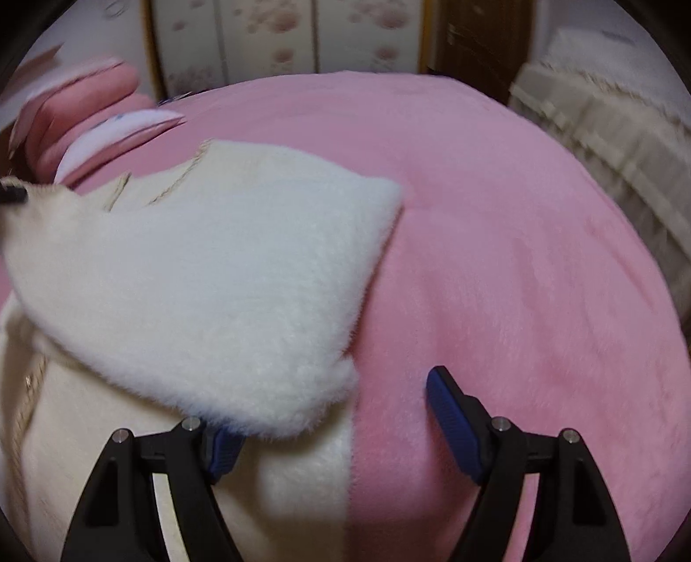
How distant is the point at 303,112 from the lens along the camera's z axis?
0.423 metres

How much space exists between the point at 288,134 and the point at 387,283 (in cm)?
29.7

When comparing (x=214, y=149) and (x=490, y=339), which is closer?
(x=490, y=339)

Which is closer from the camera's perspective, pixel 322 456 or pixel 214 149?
pixel 322 456

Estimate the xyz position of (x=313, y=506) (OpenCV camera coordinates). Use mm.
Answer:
(-13, 91, 79)

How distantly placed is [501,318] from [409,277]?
6.0 cm

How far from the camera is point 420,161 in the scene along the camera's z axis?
0.839 ft

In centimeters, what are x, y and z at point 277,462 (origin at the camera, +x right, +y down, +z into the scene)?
(-2.8, 7.4, 9.0)

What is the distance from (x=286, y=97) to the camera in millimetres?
544

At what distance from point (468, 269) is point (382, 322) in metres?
0.068

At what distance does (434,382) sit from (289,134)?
360 mm

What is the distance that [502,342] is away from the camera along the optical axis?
4.88 inches

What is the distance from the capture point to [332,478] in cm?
8.7

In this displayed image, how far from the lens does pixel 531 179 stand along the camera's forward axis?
9.45 inches

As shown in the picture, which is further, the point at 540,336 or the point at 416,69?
the point at 416,69

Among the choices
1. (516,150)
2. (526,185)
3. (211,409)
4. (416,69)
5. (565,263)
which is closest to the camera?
(211,409)

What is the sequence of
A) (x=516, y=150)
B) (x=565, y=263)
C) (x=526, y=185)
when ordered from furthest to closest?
(x=516, y=150)
(x=526, y=185)
(x=565, y=263)

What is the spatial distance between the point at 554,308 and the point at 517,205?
4.47 inches

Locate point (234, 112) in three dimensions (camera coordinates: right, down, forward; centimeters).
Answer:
(-26.0, -40.1, 50.1)

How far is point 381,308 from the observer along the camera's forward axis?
14.4 centimetres

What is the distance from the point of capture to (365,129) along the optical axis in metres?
0.328

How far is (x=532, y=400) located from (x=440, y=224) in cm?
13.4

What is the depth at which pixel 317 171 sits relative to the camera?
0.697 ft
